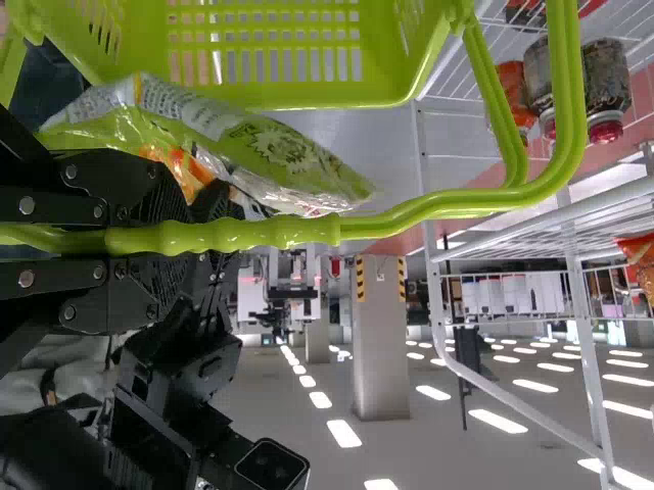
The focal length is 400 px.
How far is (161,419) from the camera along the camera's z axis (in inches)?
11.21

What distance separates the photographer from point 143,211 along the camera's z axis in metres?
0.168

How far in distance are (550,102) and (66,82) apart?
1361 millimetres

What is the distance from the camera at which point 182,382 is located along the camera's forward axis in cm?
28.4

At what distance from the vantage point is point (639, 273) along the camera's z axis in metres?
0.444

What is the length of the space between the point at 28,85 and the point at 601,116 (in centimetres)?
142.1

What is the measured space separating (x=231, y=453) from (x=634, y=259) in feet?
1.512

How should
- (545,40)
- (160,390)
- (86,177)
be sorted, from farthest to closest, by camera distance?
1. (545,40)
2. (160,390)
3. (86,177)

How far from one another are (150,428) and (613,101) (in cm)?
64.2

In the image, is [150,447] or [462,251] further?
[462,251]

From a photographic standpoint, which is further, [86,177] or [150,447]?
[150,447]

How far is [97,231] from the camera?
0.146 metres

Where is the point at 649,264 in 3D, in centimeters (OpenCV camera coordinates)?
(34.8, 2.6, 42.8)

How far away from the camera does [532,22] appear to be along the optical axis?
55.2 centimetres

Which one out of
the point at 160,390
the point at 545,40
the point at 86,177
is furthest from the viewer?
the point at 545,40

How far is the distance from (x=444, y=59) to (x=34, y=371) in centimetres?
141.9

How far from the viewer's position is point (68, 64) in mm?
1253

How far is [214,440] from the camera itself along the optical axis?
11.78 inches

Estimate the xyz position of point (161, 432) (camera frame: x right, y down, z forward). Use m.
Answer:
(-0.121, 0.141, 0.293)

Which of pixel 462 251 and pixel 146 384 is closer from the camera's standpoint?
pixel 146 384

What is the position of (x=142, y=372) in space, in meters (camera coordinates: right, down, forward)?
(-0.136, 0.097, 0.295)

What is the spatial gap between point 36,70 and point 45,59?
0.165ft

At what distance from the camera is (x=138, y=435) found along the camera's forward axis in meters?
0.330
